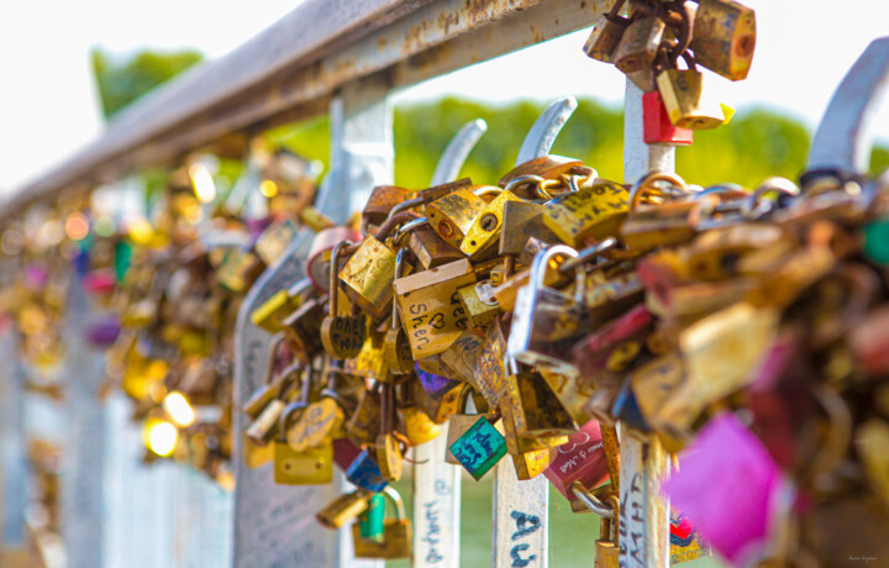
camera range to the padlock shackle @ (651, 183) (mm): 612
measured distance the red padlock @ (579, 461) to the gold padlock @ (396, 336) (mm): 123
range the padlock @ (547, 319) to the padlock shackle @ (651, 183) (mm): 86
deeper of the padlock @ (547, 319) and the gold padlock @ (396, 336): gold padlock
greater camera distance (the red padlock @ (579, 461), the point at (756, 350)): red padlock @ (579, 461)
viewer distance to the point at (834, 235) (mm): 495
